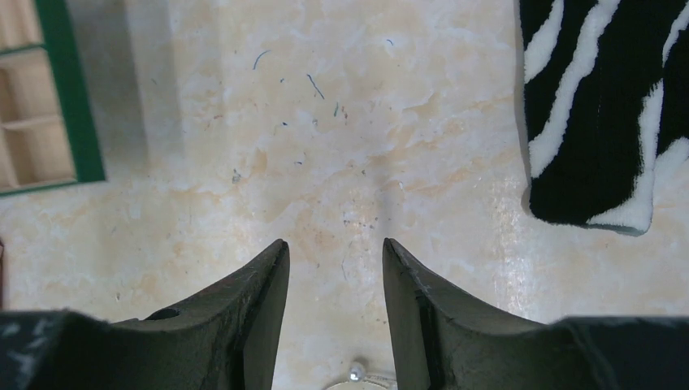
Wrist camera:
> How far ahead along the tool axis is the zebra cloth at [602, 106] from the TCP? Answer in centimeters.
around 9 centimeters
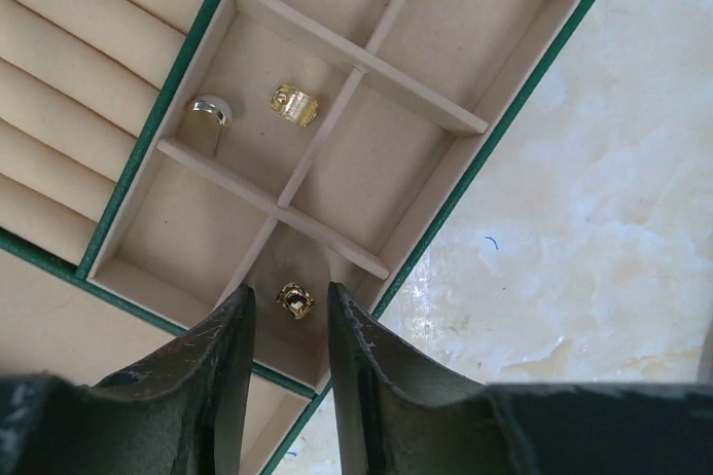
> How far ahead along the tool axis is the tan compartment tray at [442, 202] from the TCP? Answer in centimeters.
around 1 centimeter
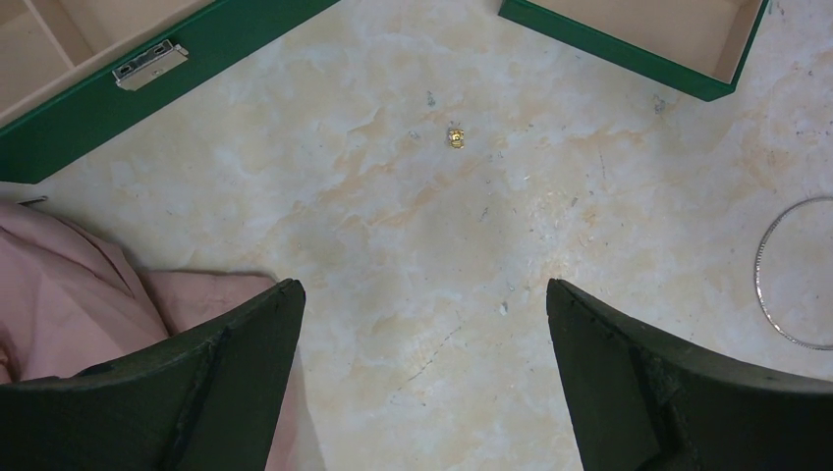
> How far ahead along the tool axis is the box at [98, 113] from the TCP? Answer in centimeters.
around 12 centimeters
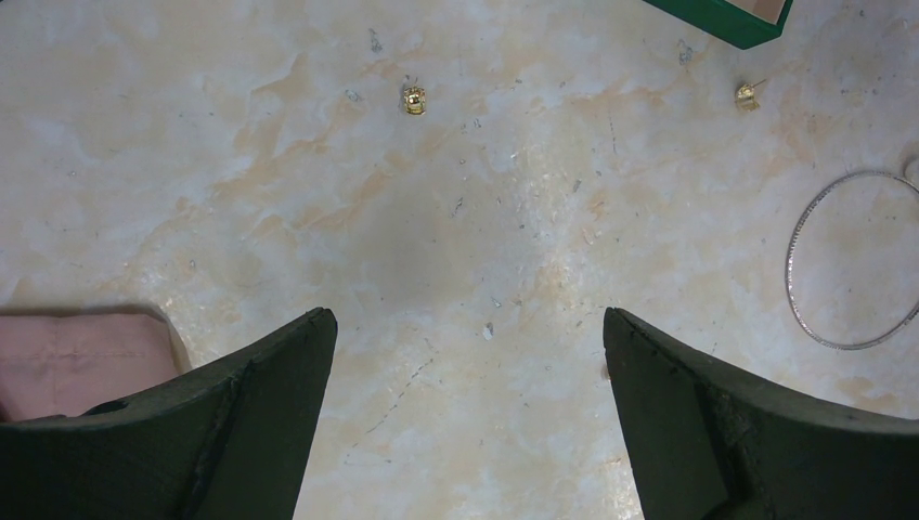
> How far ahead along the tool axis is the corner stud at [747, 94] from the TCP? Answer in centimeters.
around 14 centimeters
